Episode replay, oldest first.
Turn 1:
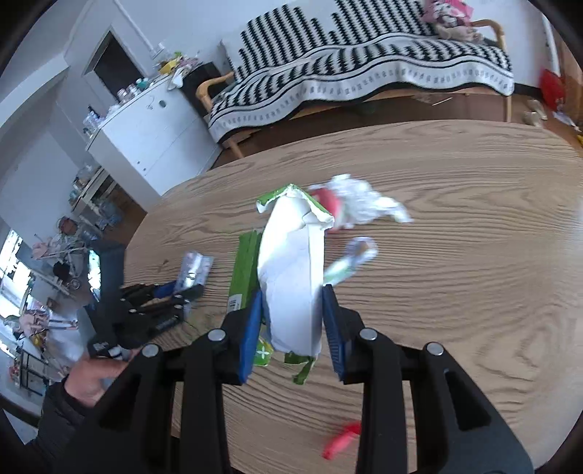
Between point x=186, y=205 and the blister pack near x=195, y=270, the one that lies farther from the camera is point x=186, y=205.
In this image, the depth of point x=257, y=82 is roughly 95.8 cm.
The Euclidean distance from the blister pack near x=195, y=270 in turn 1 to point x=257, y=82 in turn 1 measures 109.8 cm.
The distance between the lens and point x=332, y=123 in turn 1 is 134.0 cm.
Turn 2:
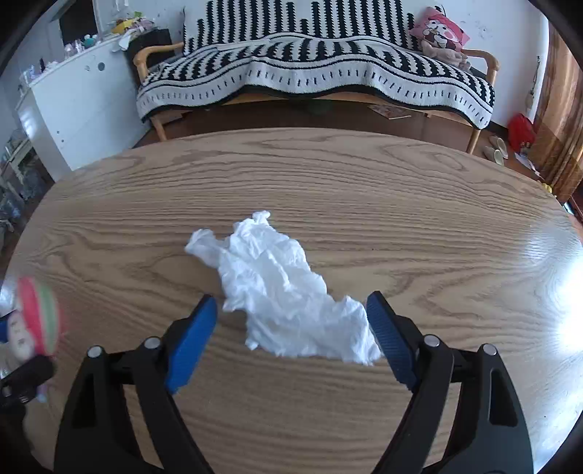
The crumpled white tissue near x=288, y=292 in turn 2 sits 11.7 cm from the camera.
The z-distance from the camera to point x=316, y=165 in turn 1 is 36.8 cm.
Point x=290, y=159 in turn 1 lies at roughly 41.3 cm from the camera.
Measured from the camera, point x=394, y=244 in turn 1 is 22.8 cm away.
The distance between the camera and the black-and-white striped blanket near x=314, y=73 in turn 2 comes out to 63.9 cm.
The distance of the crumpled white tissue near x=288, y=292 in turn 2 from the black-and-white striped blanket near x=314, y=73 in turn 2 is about 82.0 cm.
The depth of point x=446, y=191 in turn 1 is 23.3 cm.
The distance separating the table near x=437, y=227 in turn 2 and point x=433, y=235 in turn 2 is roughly 1.2 cm.
